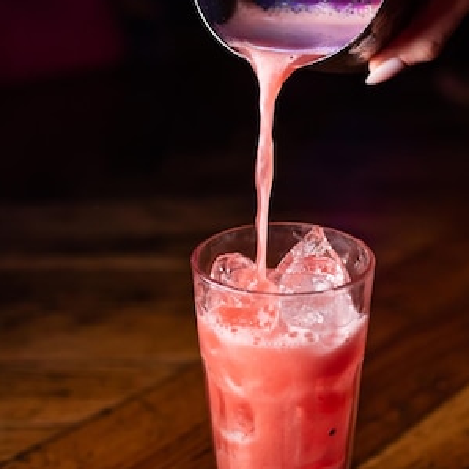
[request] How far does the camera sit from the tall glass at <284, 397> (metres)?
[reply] 0.728 metres.
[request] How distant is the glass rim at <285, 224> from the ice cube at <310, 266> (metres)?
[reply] 0.037 metres or so.
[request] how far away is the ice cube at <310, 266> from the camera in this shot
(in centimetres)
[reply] The camera is 76.1 centimetres from the ice cube at <310, 266>.
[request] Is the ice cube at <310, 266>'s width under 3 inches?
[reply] yes
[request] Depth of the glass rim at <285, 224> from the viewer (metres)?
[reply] Close to 0.792 metres.
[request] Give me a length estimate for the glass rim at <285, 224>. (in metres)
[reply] around 0.084 metres
